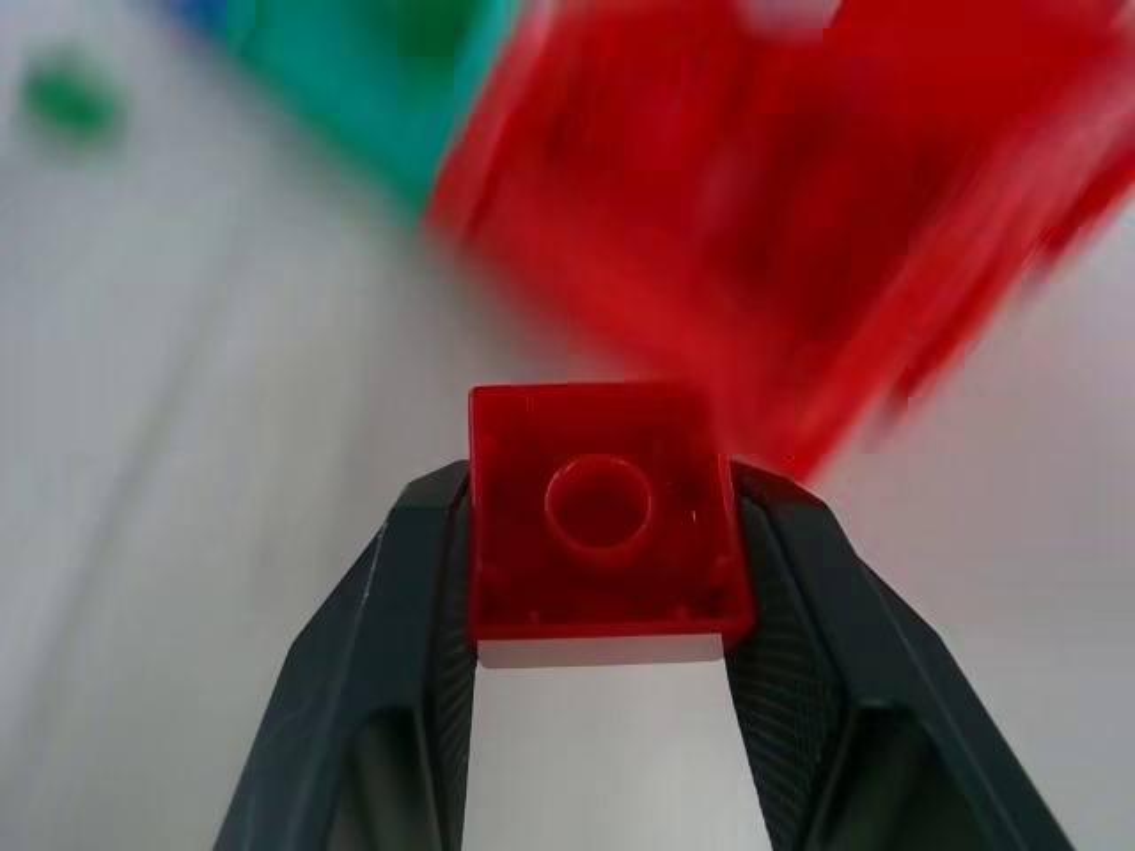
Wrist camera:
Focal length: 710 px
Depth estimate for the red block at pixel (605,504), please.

8.3 centimetres.

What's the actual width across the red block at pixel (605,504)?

2.9 centimetres.

